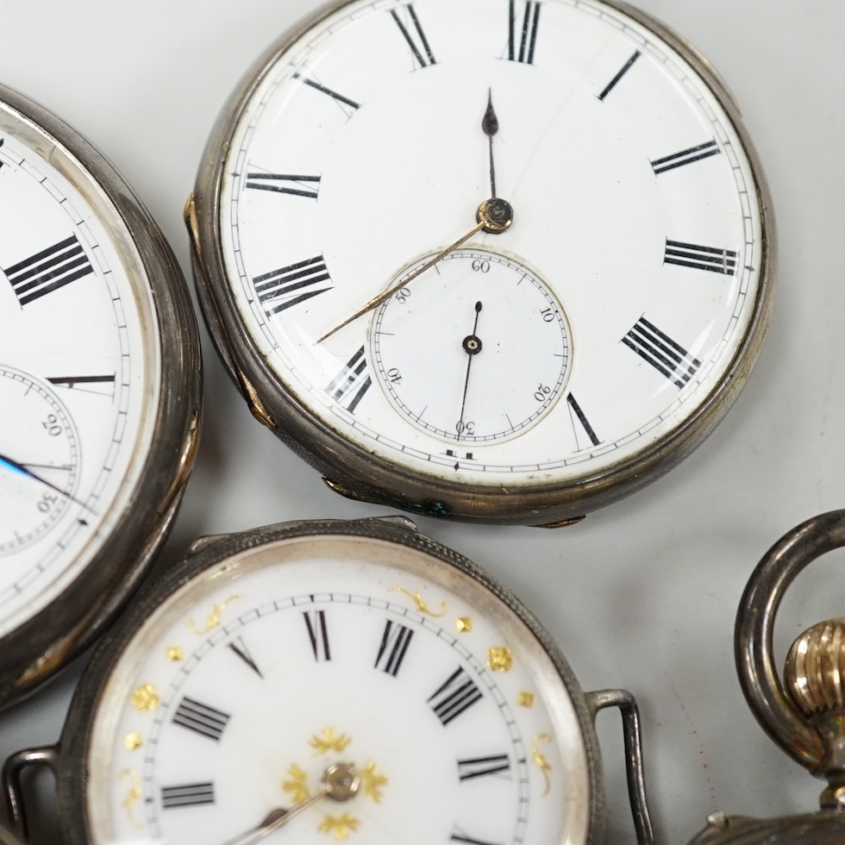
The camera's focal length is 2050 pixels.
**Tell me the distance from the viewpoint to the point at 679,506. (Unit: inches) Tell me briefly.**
Around 6.5 inches.

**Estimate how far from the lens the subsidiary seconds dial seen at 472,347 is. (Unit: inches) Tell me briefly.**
About 6.2 inches.

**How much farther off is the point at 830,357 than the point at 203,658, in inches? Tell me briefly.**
Close to 0.9 inches.

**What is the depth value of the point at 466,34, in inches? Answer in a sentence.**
I'd estimate 6.5 inches.

